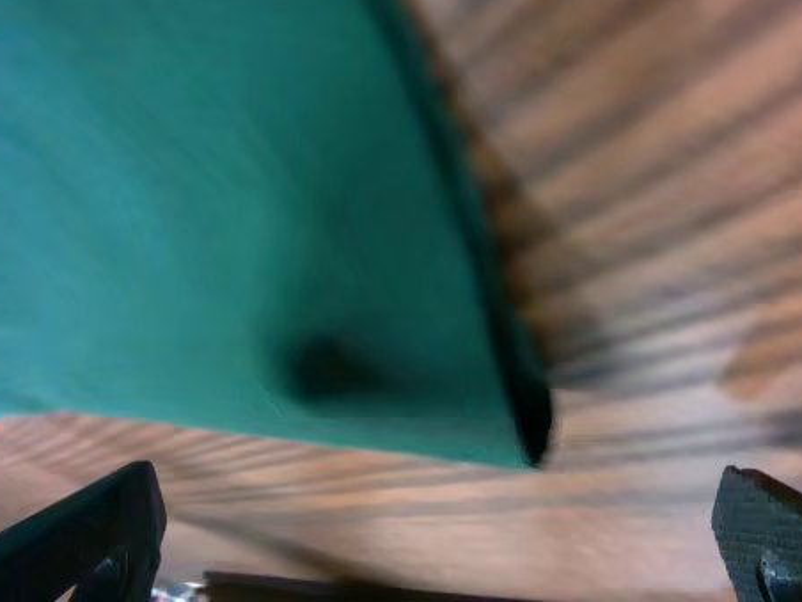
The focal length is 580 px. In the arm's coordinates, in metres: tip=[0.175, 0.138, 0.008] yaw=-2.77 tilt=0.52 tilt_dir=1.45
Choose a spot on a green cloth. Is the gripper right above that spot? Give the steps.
Green cloth: at (192, 254)
Going straight down, the gripper lands at: (477, 397)
Offset right in the picture: about -0.055 m
Offset up in the picture: about 0.018 m
Picture right, in the arm's axes = (cos(yaw), sin(yaw)) = (cos(-2.77), sin(-2.77)) = (-0.932, -0.363)
Picture up, in the arm's axes = (-sin(yaw), cos(yaw)) = (0.363, -0.932)
Move = offset right * picture right + offset up * picture up = -0.055 * (-0.932, -0.363) + 0.018 * (0.363, -0.932) = (0.058, 0.003) m
New position = tip + move = (0.175, 0.138) + (0.058, 0.003) = (0.233, 0.141) m
Length of the move = sqrt(0.058^2 + 0.003^2) = 0.058 m
Lined up (within 0.02 m)? 0.058 >= 0.02, so no
